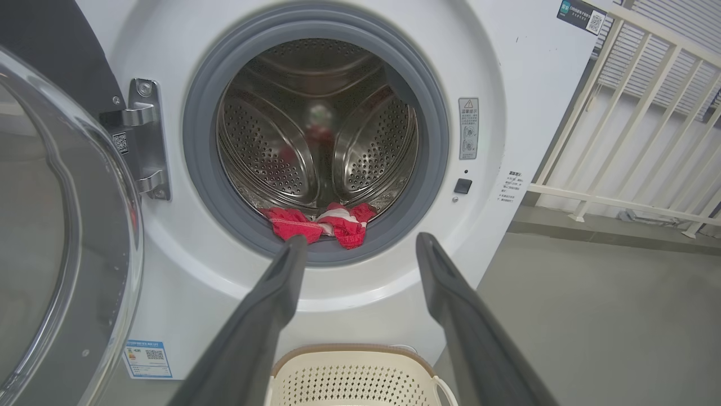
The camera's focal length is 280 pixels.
How much extra distance from the camera does the spot at (617, 304) have compared with the spot at (144, 109)? Answer in inches.
29.7
What's the z-distance of the spot at (347, 111) from the camera? Answer in inches.
25.7
Let me know the depth of the spot at (637, 243). Answer in inches.
59.2
What's the z-distance of the spot at (128, 248) from the camera? Answer in inches.
7.6
How far does the spot at (128, 248) sit from the spot at (596, 164)? Answer in inches.
73.6
Estimate how far from the lens the spot at (596, 164) is. Answer in inches.
54.8
How far from the spot at (617, 304) is the spot at (144, 109)? Answer in inches.
59.8
Tell me how far into the scene the spot at (92, 189) sits, measured from the camera. Answer in inches.
7.3
